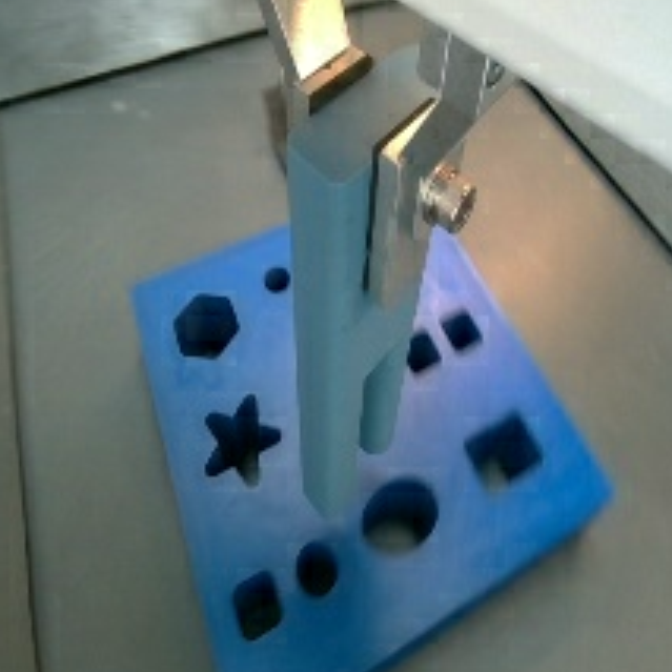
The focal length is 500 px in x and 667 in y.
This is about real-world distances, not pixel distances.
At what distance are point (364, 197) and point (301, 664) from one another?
189mm

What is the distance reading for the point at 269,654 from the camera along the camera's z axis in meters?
0.24

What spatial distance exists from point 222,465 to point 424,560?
0.13m

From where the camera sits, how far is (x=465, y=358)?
0.32m

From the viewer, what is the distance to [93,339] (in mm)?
375

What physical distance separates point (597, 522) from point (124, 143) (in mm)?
474

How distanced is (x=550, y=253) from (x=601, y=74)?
405 millimetres

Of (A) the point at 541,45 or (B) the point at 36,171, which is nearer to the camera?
(A) the point at 541,45

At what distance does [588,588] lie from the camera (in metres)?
0.31

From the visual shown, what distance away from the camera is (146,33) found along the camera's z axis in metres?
0.53

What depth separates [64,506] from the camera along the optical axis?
12.41 inches

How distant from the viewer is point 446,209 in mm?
109

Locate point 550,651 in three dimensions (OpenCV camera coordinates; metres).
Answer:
(0.127, 0.141, 0.291)

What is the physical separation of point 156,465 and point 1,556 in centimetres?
9.4

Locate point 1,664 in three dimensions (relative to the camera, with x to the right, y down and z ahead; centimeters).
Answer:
(-17.8, 13.1, 25.5)

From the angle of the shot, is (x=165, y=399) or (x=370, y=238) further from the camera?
(x=165, y=399)

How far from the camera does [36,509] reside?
0.31 metres

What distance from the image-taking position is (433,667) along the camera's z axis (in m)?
0.28

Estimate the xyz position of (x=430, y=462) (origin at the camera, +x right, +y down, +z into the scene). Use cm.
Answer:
(5.5, 5.5, 28.8)

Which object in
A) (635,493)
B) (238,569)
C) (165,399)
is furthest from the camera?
(635,493)

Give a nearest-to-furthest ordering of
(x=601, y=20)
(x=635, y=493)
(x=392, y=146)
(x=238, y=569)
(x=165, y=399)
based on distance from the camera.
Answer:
(x=601, y=20) → (x=392, y=146) → (x=238, y=569) → (x=165, y=399) → (x=635, y=493)

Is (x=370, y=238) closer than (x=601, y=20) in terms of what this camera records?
No

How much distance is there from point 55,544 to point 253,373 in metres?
0.15
